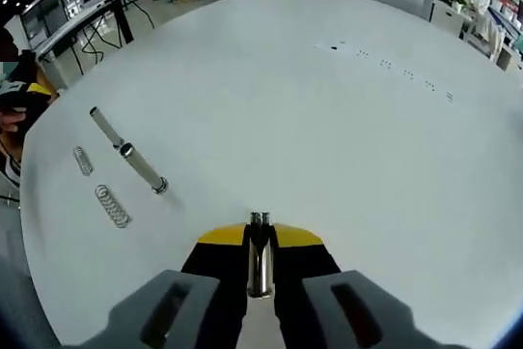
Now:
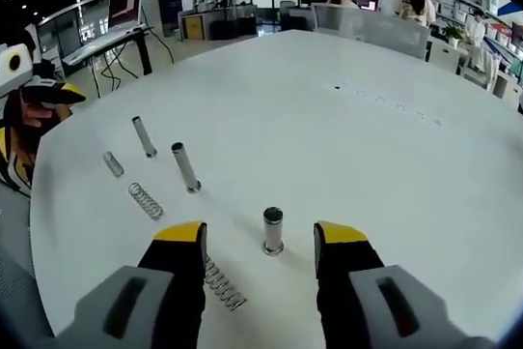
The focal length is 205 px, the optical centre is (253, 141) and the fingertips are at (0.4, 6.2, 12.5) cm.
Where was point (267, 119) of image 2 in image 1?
[251, 88]
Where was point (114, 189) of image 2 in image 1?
[85, 188]
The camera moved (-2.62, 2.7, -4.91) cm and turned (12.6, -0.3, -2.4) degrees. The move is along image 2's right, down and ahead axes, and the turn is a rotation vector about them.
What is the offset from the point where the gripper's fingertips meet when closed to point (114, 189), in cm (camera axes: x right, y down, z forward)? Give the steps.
In image 1: (85, 188)
Lens distortion: too large to triangulate
Estimated depth: about 21.3 cm
Right of the camera: about -17.7 cm
Down from the camera: about 6.1 cm
From the fingertips = (right, down, depth) - fingertips = (-17.7, 6.1, 21.3) - (0.4, 6.2, 12.5) = (-18.1, -0.1, 8.8) cm
Between the fingers? no
